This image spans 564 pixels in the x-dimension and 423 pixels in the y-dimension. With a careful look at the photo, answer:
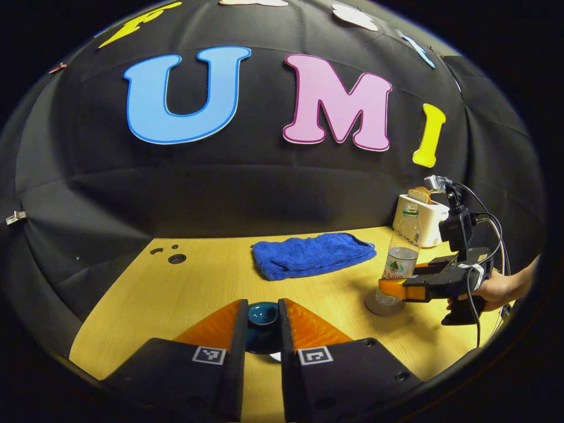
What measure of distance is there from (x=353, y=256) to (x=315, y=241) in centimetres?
12.4

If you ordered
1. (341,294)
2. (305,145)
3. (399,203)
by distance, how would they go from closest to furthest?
(341,294) < (305,145) < (399,203)

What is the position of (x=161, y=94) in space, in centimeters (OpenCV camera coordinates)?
(-26.9, -31.6, 29.4)

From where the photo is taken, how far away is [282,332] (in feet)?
0.288

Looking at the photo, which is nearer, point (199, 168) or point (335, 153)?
point (199, 168)

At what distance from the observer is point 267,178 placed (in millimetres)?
485

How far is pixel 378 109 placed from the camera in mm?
435

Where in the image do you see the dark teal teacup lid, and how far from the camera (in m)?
(262, 318), 0.116 m

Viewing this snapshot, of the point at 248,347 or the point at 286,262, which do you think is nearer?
the point at 248,347

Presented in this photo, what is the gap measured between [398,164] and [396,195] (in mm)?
141

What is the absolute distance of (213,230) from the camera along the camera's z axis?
0.551 metres

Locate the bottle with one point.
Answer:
(401, 249)

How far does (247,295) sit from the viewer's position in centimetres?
35.0

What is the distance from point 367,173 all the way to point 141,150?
640 mm

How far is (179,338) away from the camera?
0.069m

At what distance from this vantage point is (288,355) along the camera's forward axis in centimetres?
6.6

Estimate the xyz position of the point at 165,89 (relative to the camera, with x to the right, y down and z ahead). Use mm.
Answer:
(-261, -333, 290)

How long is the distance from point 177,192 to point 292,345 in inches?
19.28

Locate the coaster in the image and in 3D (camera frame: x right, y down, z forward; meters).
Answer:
(373, 306), at (0.188, 0.212, 0.302)

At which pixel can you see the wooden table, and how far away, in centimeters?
[187, 294], 32.8 centimeters

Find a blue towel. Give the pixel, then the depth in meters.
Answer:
(312, 255), 0.463 meters

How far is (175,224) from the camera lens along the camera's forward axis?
0.510m
